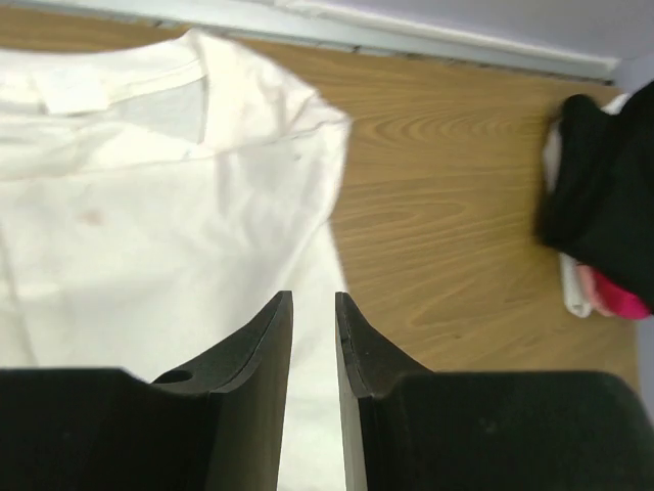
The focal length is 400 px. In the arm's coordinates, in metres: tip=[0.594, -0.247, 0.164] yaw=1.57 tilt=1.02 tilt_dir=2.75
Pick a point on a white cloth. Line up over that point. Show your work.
White cloth: pixel (161, 209)
Where the gripper would land: (210, 285)
Error right in the picture ≈ -0.032 m
Error up in the picture ≈ 0.048 m
Picture right, in the arm's axes = (cos(yaw), sin(yaw)) = (cos(1.57), sin(1.57)) = (0.001, 1.000)
Picture up, in the arm's axes = (-sin(yaw), cos(yaw)) = (-1.000, 0.001)
Move = error right * picture right + error up * picture up = -0.032 * (0.001, 1.000) + 0.048 * (-1.000, 0.001) = (-0.048, -0.032) m
Goal = tip + move = (0.594, -0.247) + (-0.048, -0.032) = (0.546, -0.279) m
Distance to move = sqrt((-0.048)^2 + (-0.032)^2) = 0.058 m
Lined up already (within 0.02 m)? 0.058 >= 0.02, so no
